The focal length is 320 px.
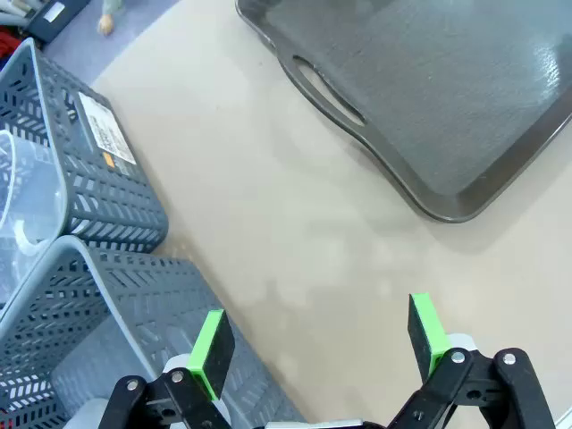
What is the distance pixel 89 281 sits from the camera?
20.3 cm

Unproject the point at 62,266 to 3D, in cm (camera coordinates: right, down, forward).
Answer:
(-13.9, 2.9, 16.5)

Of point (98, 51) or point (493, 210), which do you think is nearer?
point (493, 210)

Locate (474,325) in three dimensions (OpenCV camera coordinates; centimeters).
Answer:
(14.3, 8.2, 21.3)

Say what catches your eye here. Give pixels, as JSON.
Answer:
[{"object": "clear plastic vessel", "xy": [19, 210]}]

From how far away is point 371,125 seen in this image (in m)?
0.239

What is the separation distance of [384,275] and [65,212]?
21.8 cm

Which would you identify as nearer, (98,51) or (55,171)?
(55,171)

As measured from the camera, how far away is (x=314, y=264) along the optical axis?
0.810 feet

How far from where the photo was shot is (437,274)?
224 mm

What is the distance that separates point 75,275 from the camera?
18.4cm

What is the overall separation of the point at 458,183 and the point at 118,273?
239mm

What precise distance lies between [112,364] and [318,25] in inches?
15.27

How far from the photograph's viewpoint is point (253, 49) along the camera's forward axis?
27.8cm

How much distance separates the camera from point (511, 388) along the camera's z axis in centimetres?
6.9

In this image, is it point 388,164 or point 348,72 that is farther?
point 348,72

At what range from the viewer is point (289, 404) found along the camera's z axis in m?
0.231

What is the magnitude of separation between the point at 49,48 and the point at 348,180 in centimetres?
271.2
